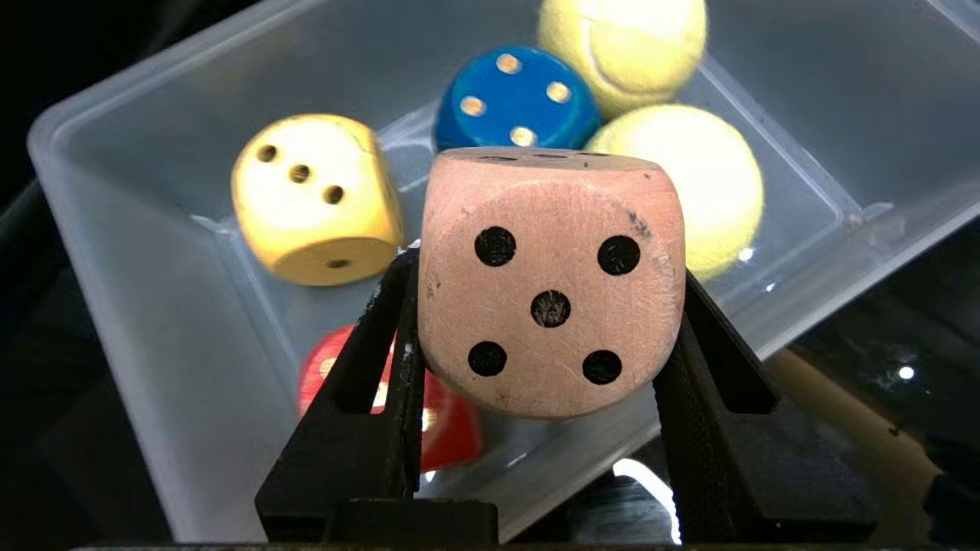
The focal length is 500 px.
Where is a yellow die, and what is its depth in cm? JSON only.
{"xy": [313, 200], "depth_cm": 16.3}
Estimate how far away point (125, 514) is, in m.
0.184
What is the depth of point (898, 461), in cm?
17.7
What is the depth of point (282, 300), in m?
0.213
